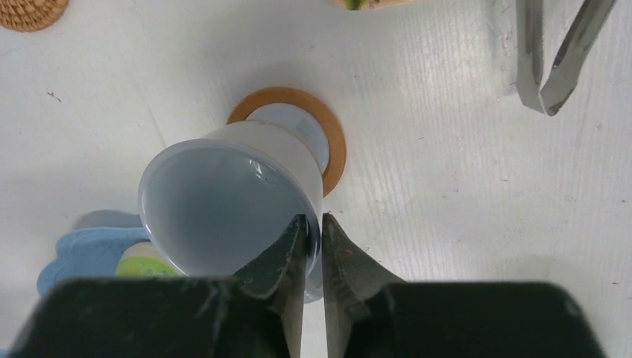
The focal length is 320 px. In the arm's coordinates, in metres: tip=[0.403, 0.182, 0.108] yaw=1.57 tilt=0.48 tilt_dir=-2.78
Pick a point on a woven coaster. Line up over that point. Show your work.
Woven coaster: pixel (24, 22)
Spot straight below the gripper: (336, 157)
Error right in the image ≈ -0.218 m
Error up in the image ≈ 0.087 m
Image right, in the arm's axes = (cos(yaw), sin(yaw)) = (cos(1.57), sin(1.57)) = (0.001, 1.000)
Image up, in the arm's axes = (-sin(yaw), cos(yaw)) = (-1.000, 0.001)
Move = error right × image right + error up × image up = -0.218 × (0.001, 1.000) + 0.087 × (-1.000, 0.001) = (-0.087, -0.218) m
Goal = tip + move = (0.403, 0.182) + (-0.087, -0.218) = (0.316, -0.036) m
Length of the move = √((-0.087)² + (-0.218)²) = 0.235 m
Lined up before the move (within 0.02 m)? 0.235 ≥ 0.02, so no
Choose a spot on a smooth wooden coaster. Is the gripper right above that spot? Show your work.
Smooth wooden coaster: pixel (273, 95)
Spot straight below the gripper: (336, 157)
Error right in the image ≈ -0.044 m
Error up in the image ≈ 0.042 m
Image right, in the arm's axes = (cos(yaw), sin(yaw)) = (cos(1.57), sin(1.57)) = (0.001, 1.000)
Image up, in the arm's axes = (-sin(yaw), cos(yaw)) = (-1.000, 0.001)
Move = error right × image right + error up × image up = -0.044 × (0.001, 1.000) + 0.042 × (-1.000, 0.001) = (-0.042, -0.044) m
Goal = tip + move = (0.403, 0.182) + (-0.042, -0.044) = (0.361, 0.138) m
Length of the move = √((-0.042)² + (-0.044)²) = 0.061 m
Lined up (within 0.02 m)? 0.061 ≥ 0.02, so no
